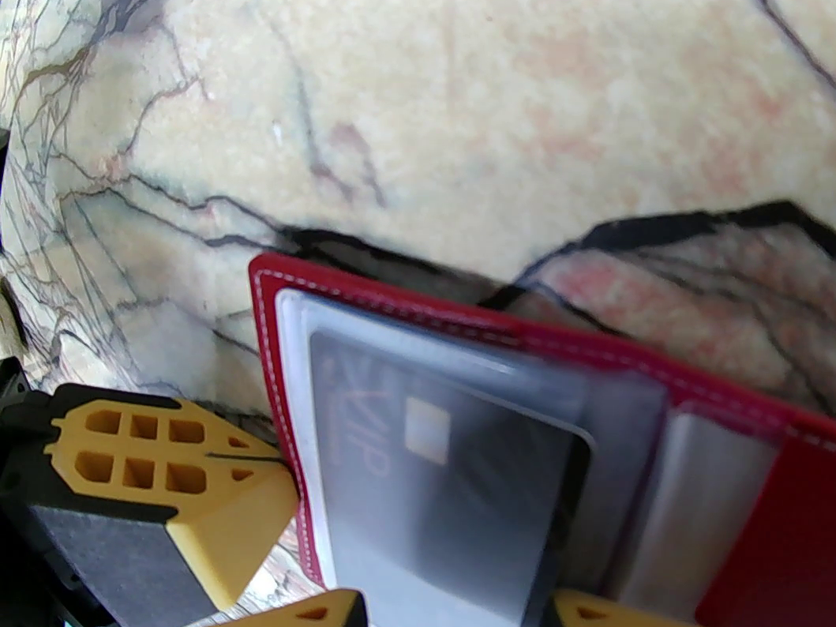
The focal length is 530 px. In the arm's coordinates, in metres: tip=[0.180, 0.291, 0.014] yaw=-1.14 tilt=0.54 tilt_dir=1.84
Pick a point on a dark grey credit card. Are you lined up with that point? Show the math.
Dark grey credit card: at (458, 476)
Where the gripper would land: (471, 567)
Offset right in the image ≈ -0.003 m
Offset up in the image ≈ 0.021 m
Image right, in the arm's axes = (cos(yaw), sin(yaw)) = (cos(-1.14), sin(-1.14)) = (0.418, -0.909)
Image up, in the arm's axes = (-sin(yaw), cos(yaw)) = (0.909, 0.418)
Move = offset right * image right + offset up * image up = -0.003 * (0.418, -0.909) + 0.021 * (0.909, 0.418) = (0.018, 0.012) m
Goal = tip + move = (0.180, 0.291) + (0.018, 0.012) = (0.198, 0.303) m
Length of the move = sqrt(0.018^2 + 0.012^2) = 0.022 m
Lined up (within 0.02 m)? 0.022 >= 0.02, so no
